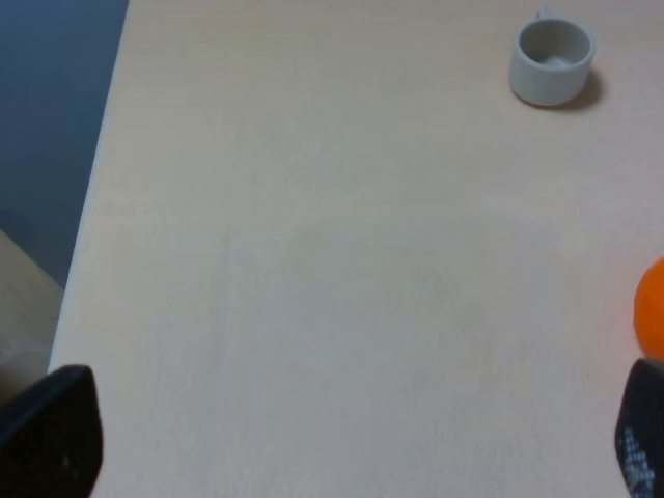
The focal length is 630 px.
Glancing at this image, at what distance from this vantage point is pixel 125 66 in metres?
0.524

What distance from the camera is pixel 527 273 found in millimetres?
394

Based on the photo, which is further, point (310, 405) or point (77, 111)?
point (77, 111)

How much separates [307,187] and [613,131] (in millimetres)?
217

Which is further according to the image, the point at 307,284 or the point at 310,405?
the point at 307,284

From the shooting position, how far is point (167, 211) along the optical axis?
0.444m

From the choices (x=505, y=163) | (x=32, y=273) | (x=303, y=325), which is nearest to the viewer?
(x=303, y=325)

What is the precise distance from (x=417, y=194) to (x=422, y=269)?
0.058 meters

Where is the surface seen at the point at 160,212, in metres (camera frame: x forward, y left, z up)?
(0.445, 0.120, 0.024)

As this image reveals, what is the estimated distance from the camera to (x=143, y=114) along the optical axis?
1.621ft

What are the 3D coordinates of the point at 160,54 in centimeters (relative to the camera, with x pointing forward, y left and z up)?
(52.8, 14.2, 15.9)

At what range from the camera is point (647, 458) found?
99mm

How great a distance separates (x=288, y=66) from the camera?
0.506 metres

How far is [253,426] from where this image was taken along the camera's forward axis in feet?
1.181

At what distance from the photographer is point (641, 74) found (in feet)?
1.532

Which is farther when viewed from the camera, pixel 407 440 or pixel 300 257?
pixel 300 257

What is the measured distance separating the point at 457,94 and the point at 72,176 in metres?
0.562

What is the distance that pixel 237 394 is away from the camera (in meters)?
0.371

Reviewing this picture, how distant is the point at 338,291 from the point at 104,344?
0.491 feet

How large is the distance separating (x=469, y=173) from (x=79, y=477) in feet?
1.225

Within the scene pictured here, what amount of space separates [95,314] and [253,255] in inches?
4.20

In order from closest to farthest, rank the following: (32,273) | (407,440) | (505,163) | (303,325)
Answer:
(407,440) → (303,325) → (505,163) → (32,273)

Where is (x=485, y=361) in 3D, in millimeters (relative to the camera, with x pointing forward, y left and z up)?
(367, -89, -67)
